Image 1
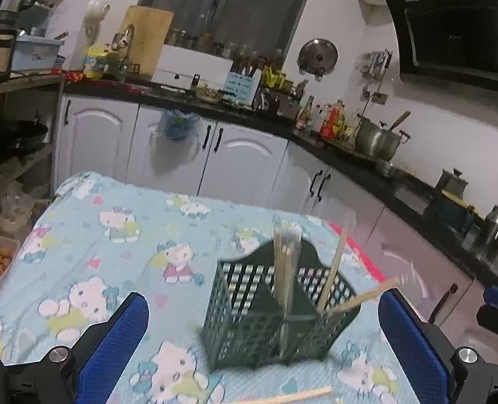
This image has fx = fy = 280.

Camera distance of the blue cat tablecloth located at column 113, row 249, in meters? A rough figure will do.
0.4 m

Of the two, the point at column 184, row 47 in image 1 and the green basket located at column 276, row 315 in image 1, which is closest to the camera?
the green basket located at column 276, row 315 in image 1

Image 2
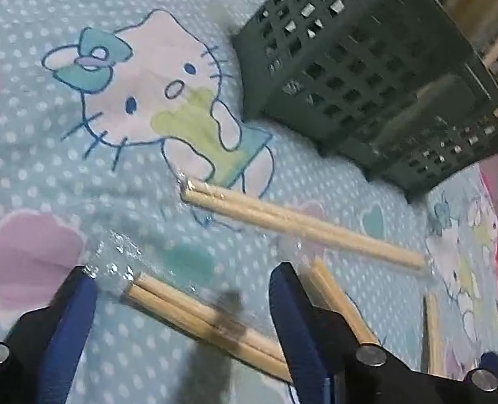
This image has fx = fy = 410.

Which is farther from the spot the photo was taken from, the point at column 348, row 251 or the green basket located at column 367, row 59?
the point at column 348, row 251

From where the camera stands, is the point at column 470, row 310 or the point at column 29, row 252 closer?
the point at column 29, row 252

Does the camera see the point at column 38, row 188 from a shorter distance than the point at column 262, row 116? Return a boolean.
true

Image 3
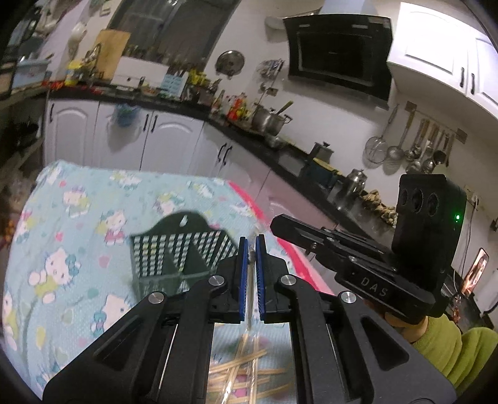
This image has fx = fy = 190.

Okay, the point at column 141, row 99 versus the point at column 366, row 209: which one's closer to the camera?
the point at column 366, row 209

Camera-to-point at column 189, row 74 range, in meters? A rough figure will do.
1.5 m

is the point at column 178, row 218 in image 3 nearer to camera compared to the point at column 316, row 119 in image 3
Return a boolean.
true

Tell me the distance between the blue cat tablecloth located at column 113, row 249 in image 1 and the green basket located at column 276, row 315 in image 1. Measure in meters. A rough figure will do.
0.3 m

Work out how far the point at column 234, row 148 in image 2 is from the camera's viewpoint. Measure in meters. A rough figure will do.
0.2 m

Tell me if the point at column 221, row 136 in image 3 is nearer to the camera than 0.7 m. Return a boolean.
false

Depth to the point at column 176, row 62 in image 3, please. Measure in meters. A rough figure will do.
1.4 m

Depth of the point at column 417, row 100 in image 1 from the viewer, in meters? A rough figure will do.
1.4 m

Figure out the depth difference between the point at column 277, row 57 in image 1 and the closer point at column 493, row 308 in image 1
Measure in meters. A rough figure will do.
1.7 m

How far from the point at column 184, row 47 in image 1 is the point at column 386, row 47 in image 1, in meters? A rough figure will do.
1.4 m

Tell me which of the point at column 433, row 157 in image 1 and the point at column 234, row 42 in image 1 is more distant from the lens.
the point at column 234, row 42 in image 1

